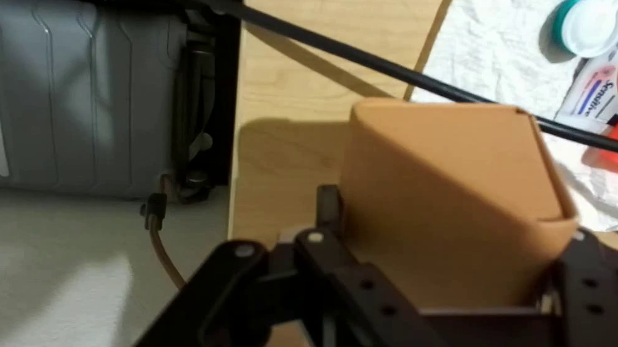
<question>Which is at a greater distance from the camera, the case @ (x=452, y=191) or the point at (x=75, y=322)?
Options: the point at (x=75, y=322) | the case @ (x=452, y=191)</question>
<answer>the point at (x=75, y=322)</answer>
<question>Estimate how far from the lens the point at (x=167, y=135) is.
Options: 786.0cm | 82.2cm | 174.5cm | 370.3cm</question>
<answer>82.2cm</answer>
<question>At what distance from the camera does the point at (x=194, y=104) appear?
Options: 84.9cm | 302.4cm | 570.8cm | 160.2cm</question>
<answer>84.9cm</answer>
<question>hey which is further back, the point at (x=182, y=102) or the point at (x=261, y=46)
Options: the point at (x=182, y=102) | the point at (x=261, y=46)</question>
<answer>the point at (x=182, y=102)</answer>
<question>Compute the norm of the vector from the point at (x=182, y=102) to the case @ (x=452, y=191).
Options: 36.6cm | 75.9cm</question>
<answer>75.9cm</answer>
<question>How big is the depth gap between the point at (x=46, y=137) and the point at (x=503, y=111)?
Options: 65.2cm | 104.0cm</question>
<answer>65.2cm</answer>
